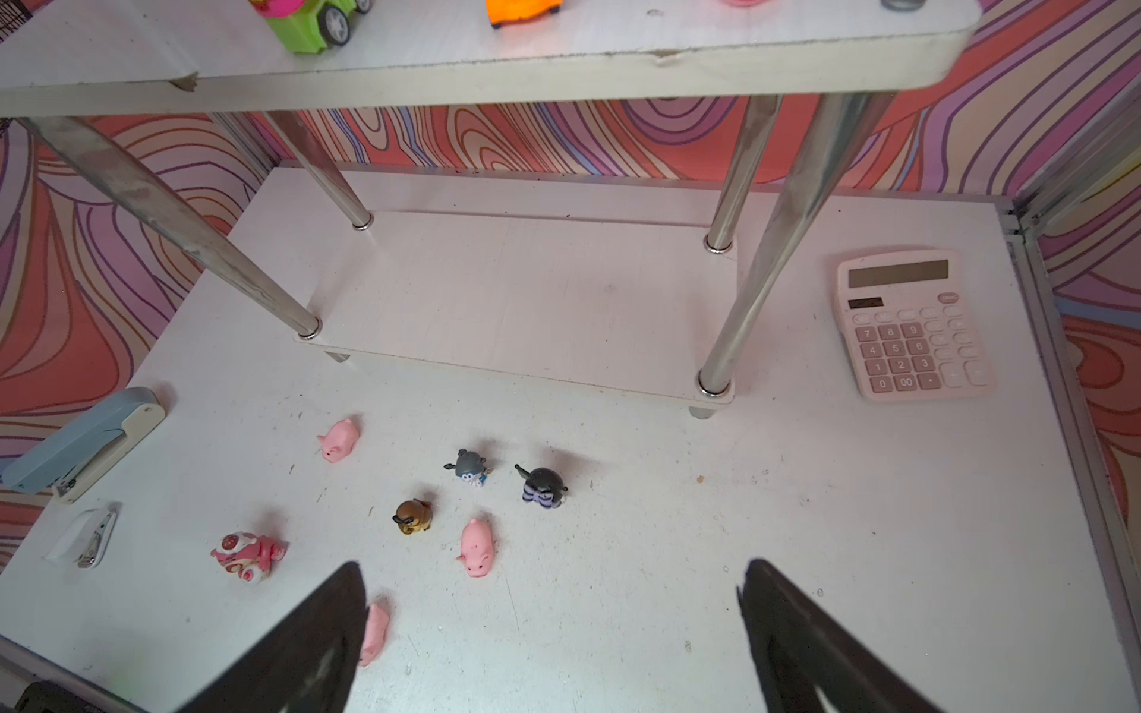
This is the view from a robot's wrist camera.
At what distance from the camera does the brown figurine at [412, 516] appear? The depth is 40.2 cm.
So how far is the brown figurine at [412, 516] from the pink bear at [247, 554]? I get 17.2 cm.
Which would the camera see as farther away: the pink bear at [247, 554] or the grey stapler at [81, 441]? My answer is the grey stapler.
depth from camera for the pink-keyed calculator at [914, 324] Roughly 42.3 cm from the viewpoint.
